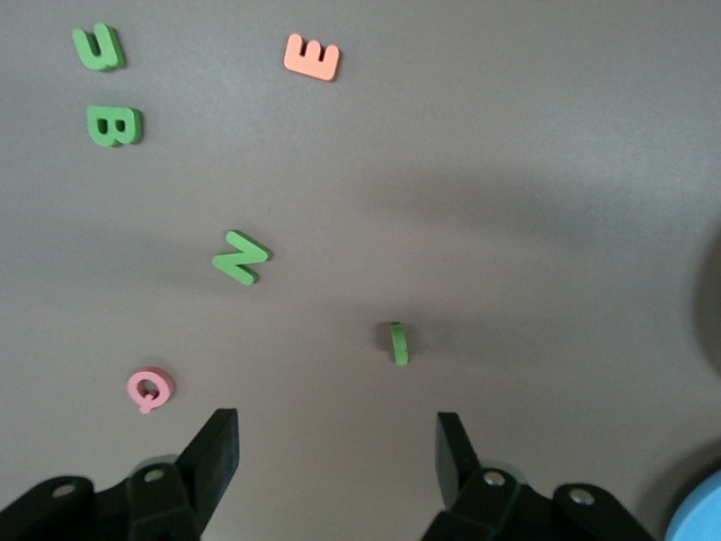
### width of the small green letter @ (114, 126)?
2.4 centimeters.

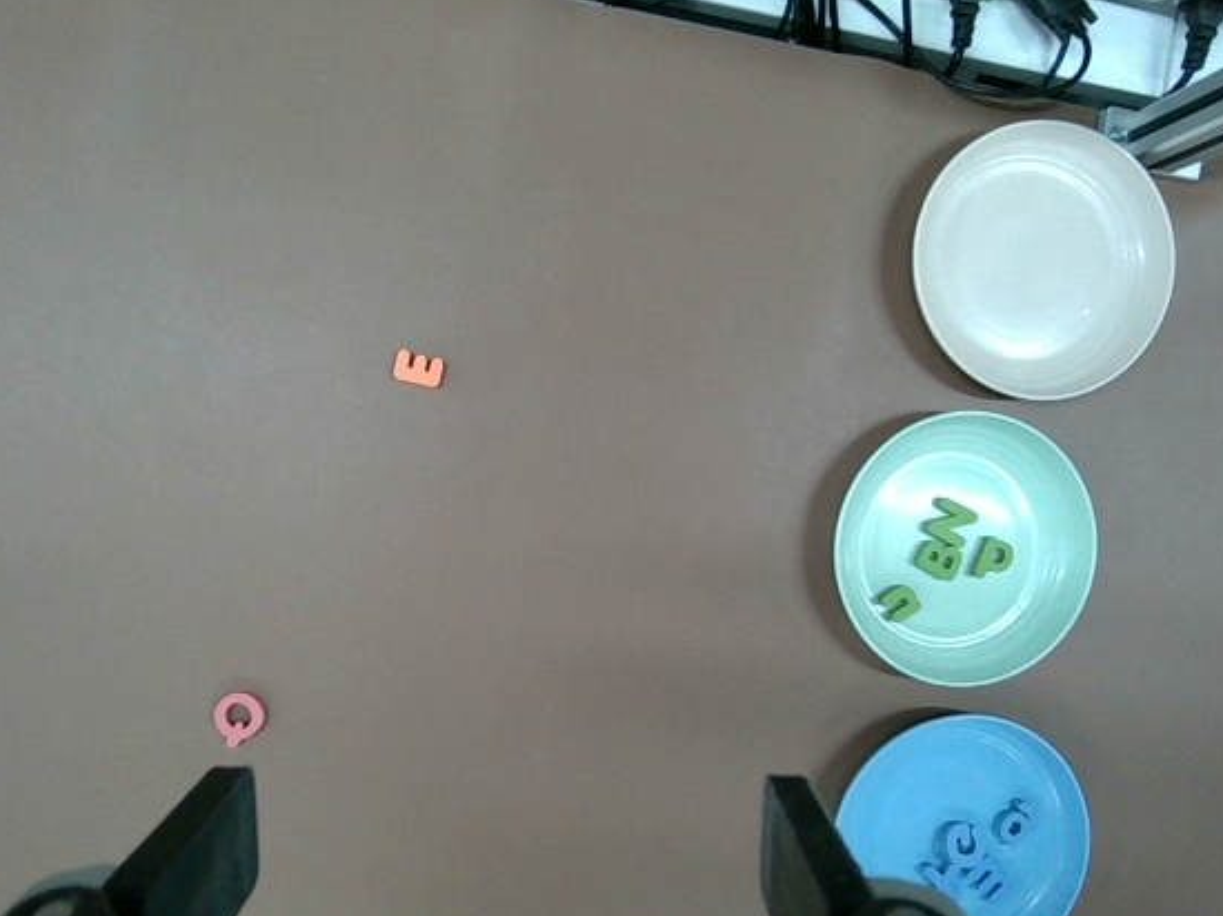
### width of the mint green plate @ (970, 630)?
19.4 centimeters.

